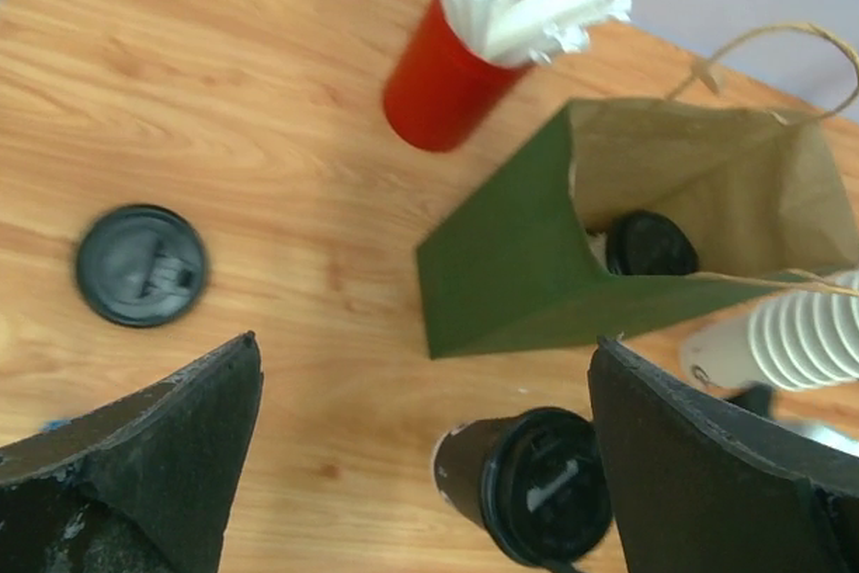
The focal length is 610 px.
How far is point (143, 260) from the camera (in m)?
0.46
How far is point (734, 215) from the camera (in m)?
0.48
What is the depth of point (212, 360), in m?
0.12
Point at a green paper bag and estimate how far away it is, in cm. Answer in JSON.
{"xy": [731, 169], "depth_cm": 48.3}
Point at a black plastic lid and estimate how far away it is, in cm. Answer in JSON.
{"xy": [141, 253], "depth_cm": 45.4}
